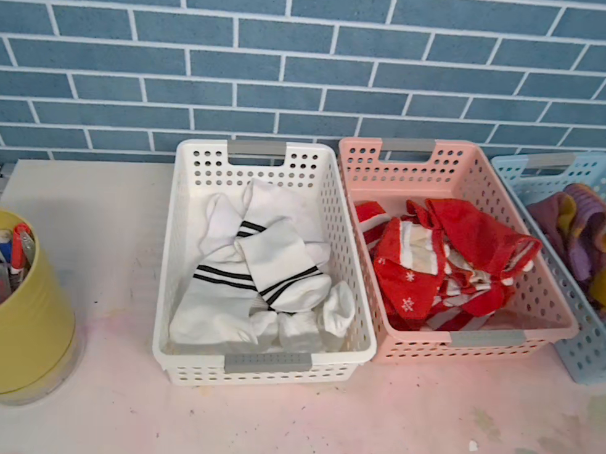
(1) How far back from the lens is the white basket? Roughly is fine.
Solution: Depth: 597 mm.
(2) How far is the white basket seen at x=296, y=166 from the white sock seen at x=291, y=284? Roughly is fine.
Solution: About 175 mm, straight-line.
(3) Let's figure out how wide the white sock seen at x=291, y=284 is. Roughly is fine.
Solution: 76 mm or so.
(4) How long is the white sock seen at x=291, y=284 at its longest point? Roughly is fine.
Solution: Somewhere around 121 mm.
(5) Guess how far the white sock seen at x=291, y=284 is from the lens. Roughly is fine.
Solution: The depth is 503 mm.
